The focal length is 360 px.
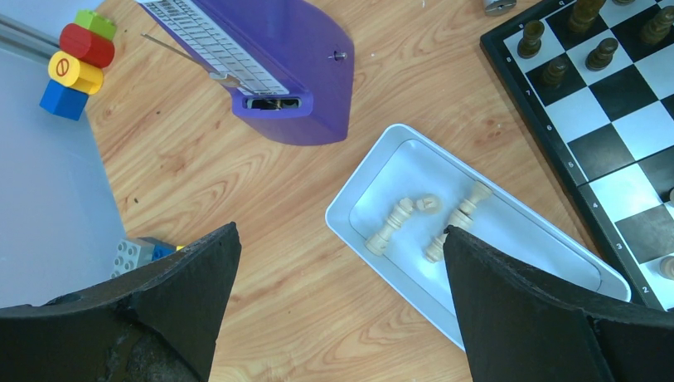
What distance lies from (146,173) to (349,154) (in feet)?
0.860

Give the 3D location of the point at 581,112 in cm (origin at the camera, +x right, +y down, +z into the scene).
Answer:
(18.1, -5.8, 25.9)

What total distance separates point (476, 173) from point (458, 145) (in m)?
0.064

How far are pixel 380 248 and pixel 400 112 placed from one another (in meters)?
0.125

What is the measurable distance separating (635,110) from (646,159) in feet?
0.117

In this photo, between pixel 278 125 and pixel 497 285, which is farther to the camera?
pixel 278 125

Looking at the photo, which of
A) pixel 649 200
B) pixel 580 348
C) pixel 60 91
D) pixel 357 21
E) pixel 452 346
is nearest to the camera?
pixel 580 348

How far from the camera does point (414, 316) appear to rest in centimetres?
30.7

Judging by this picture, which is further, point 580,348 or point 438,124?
point 438,124

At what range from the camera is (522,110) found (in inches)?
10.84

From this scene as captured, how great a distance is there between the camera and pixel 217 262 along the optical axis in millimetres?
123

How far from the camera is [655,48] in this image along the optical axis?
246 millimetres

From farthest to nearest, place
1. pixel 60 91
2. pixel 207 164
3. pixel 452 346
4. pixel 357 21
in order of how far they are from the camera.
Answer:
pixel 60 91
pixel 207 164
pixel 357 21
pixel 452 346

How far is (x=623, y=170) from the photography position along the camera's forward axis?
0.809ft

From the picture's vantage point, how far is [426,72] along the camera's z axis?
0.321 m

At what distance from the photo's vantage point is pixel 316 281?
343 mm

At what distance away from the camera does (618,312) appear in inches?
2.58

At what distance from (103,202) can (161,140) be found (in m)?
0.147

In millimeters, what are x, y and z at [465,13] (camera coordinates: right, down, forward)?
(114, -157, 313)

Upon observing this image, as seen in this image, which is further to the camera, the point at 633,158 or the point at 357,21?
the point at 357,21

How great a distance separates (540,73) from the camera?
27.1 cm

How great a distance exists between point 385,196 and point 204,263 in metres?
0.228

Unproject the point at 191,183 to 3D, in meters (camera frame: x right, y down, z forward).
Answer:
(-0.166, -0.009, 0.411)
